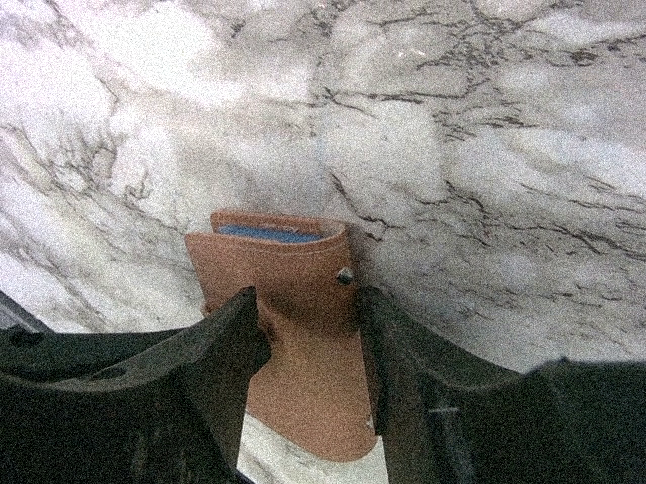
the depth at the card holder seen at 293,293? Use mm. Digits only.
139
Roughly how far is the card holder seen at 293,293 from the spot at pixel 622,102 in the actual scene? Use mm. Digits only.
106
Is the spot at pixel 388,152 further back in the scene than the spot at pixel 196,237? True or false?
false
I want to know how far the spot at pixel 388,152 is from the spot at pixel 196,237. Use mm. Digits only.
84
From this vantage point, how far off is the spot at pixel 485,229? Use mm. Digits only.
117
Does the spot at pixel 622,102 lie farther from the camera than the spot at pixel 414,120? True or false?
false
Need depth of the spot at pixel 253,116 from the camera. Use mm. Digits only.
146
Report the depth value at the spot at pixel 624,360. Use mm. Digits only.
114
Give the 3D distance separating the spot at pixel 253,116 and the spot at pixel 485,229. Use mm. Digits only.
90
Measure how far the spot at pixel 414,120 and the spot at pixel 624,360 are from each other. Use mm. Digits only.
93
